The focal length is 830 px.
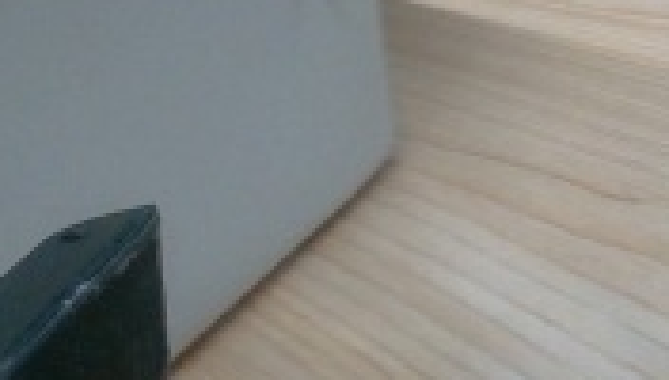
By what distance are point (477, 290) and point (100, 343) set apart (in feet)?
0.386

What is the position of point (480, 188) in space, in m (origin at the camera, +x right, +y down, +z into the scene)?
(0.038, 0.000, 0.210)

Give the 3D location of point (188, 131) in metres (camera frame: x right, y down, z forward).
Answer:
(-0.027, -0.011, 0.161)

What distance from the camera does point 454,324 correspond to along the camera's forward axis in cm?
17.9

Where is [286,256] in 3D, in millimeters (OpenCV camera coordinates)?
(-11, 16, 201)

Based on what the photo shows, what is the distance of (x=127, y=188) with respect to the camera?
154mm

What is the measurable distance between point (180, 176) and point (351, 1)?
5.6cm

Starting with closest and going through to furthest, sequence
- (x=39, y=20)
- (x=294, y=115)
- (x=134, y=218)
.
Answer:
(x=134, y=218), (x=39, y=20), (x=294, y=115)

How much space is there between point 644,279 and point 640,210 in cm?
2.2

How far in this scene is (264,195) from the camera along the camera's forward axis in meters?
0.184

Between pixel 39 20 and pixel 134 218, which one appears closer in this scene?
pixel 134 218

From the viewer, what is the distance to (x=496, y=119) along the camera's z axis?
230mm

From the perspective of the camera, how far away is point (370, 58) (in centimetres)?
19.8

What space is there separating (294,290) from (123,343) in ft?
0.366

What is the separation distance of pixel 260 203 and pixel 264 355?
0.034 meters

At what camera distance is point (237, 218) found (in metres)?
0.179

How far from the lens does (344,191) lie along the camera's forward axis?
208 mm

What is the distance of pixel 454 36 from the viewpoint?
0.877 feet

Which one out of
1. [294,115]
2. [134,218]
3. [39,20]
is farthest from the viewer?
[294,115]

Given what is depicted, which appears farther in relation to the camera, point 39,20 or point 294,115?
point 294,115

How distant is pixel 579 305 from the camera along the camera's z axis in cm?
17.6

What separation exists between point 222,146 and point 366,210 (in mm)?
54
